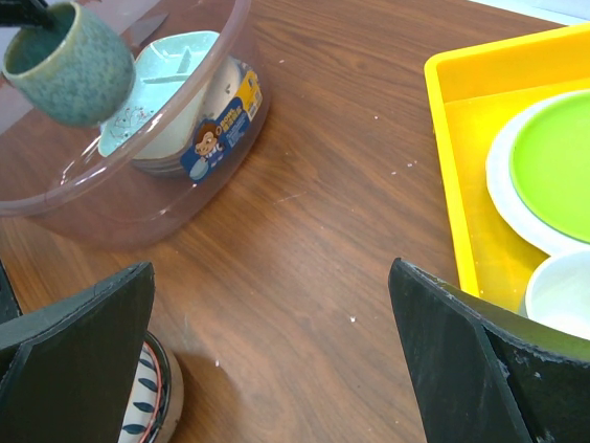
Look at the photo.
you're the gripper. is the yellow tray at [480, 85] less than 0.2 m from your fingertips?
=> no
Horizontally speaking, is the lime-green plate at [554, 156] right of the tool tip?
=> yes
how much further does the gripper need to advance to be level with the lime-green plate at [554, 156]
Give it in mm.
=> 189 mm
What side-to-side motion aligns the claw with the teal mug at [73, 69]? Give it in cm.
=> left: 17.2 cm
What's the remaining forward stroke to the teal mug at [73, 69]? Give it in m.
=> 0.243 m
